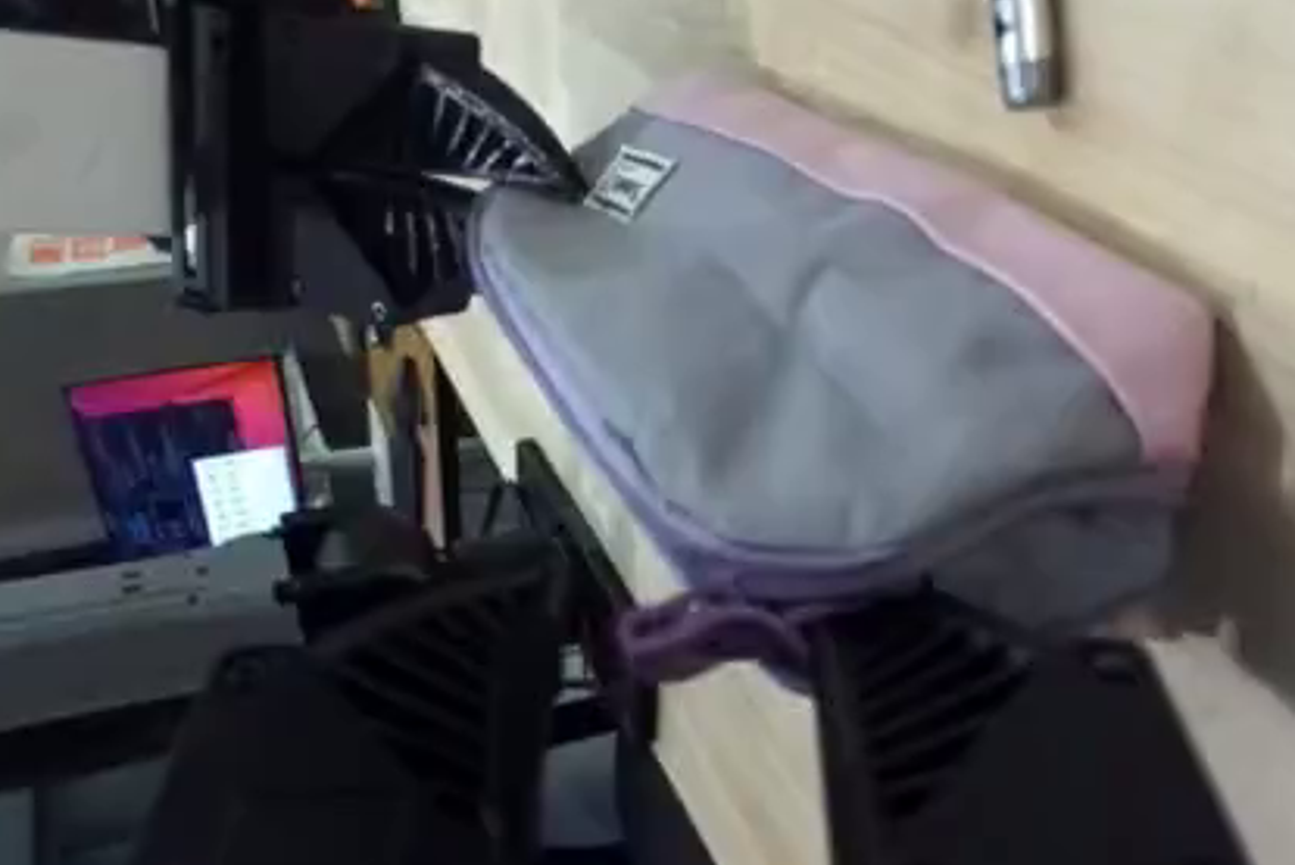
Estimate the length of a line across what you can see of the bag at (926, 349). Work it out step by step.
True size ≈ 12.5 cm
Endpoints: (548, 393), (1208, 317)
Size in the image = √((1208 - 548)² + (393 - 317)²) = 664 px
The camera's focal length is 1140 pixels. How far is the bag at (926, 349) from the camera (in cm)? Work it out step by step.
Distance from the camera = focal length × true size / size in the image = 1140 × 12.5 / 664 = 21.5 cm
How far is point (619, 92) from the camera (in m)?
0.450
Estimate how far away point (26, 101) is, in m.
0.325
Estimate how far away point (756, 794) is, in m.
0.443
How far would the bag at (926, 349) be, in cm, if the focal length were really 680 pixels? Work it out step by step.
Distance from the camera = focal length × true size / size in the image = 680 × 12.5 / 664 = 12.8 cm
